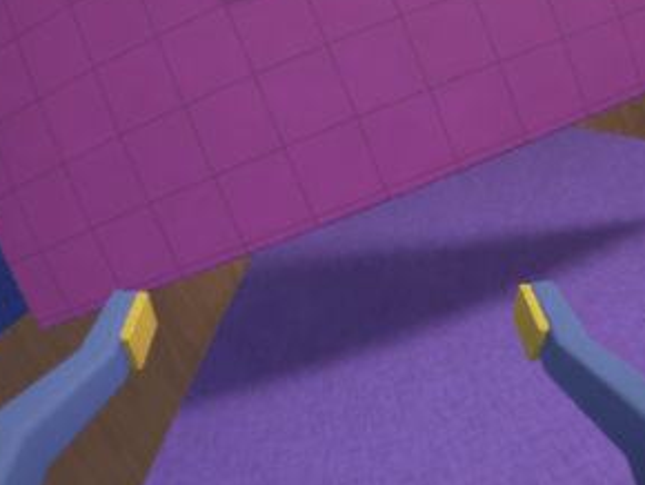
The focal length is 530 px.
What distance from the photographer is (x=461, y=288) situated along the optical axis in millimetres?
529

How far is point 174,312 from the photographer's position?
1.207 metres

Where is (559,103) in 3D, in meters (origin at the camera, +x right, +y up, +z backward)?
(0.144, 0.081, -0.287)

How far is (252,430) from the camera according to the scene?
1.414ft

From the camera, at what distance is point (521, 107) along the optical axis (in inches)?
11.36

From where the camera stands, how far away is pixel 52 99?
29.2 centimetres

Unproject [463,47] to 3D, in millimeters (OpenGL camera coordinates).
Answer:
(82, 111, -280)

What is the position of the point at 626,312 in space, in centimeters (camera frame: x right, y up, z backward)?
(23.3, -5.9, -35.8)

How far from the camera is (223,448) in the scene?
41.9cm

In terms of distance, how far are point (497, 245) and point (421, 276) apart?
0.096m

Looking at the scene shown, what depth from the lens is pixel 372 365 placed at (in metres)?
0.459

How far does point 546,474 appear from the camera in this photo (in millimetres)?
259

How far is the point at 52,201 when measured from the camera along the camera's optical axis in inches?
12.25
